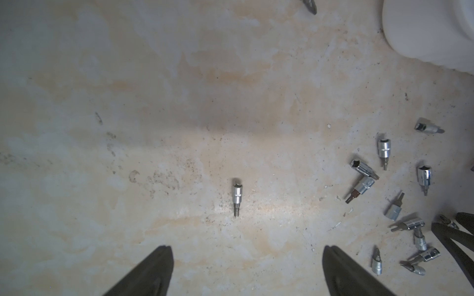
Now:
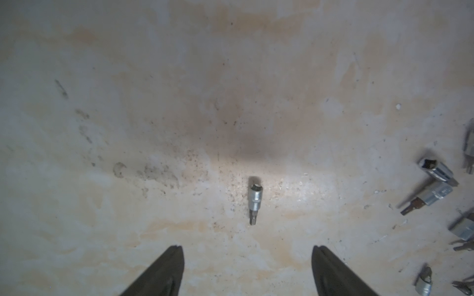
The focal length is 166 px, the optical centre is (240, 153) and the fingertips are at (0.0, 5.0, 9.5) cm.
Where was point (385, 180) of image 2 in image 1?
[330, 177]
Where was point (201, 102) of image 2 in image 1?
[197, 125]
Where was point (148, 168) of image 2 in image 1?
[157, 174]
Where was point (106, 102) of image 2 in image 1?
[130, 127]
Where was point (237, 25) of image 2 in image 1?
[221, 78]
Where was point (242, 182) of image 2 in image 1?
[227, 183]
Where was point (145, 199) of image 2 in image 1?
[151, 199]
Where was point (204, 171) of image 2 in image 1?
[199, 175]
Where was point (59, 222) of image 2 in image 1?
[77, 223]
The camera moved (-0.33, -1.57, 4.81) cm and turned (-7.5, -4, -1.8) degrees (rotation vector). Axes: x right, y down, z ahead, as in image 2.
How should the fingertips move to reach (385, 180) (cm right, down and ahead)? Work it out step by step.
In image 1: (330, 177)
Lens distortion: small
Without the rotation = (330, 177) rotated by (7.5, 4, 1.8) degrees = (344, 159)
Disparity in x = 344 - 385 = -41 px
Pixels from centre = 344 - 240 = 104 px
Depth = (focal length × move right - pixels from centre × move ahead) / disparity = (166 × (-0.33) - 104 × 4.81) / (-41) = (-54.78 - 500.24) / (-41) = -555.02 / (-41) = 13.5 cm
Right of the camera ≈ 11.8 cm
Down from the camera ≈ 2.0 cm
Offset = (right, down, depth) - fingertips = (11.8, 2.0, 13.5) - (0.0, 5.0, 9.5) = (11.8, -3.0, 4.0) cm
If I closed now, would that point be between the fingertips? no
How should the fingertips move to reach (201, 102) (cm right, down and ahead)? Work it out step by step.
In image 1: (197, 125)
Lens distortion: small
Without the rotation = (197, 125) rotated by (7.5, 4, 1.8) degrees = (209, 101)
Disparity in x = 209 - 201 = 8 px, too small to triangulate
Depth ≈ 11.0 cm
Right of the camera ≈ -2.6 cm
Down from the camera ≈ -3.2 cm
Offset = (right, down, depth) - fingertips = (-2.6, -3.2, 11.0) - (0.0, 5.0, 9.5) = (-2.6, -8.2, 1.5) cm
If I closed now, would that point be between the fingertips? no
